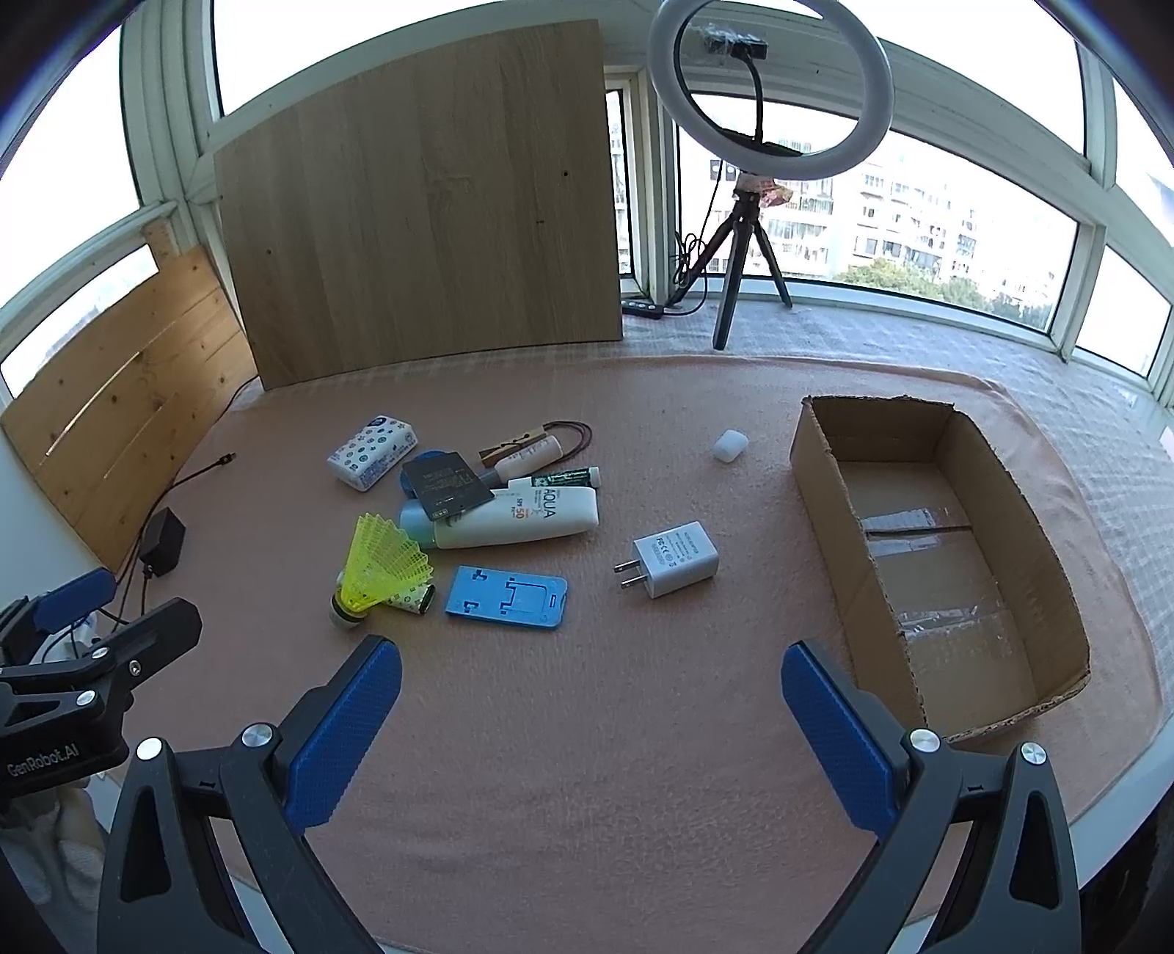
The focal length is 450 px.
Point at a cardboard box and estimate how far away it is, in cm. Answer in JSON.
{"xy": [960, 614], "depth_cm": 23.5}
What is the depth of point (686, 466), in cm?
35.8
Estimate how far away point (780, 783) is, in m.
0.195
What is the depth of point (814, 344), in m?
0.489
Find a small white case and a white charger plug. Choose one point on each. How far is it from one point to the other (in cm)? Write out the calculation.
Small white case: pixel (373, 452), depth ~ 36.7 cm
White charger plug: pixel (674, 558), depth ~ 27.4 cm
Difference across the image ~ 25.6 cm
Depth difference = 36.7 - 27.4 = 9.3 cm
Straight-line distance = sqrt(difference across the image**2 + depth difference**2) = sqrt(25.6**2 + 9.3**2) = 27.2 cm
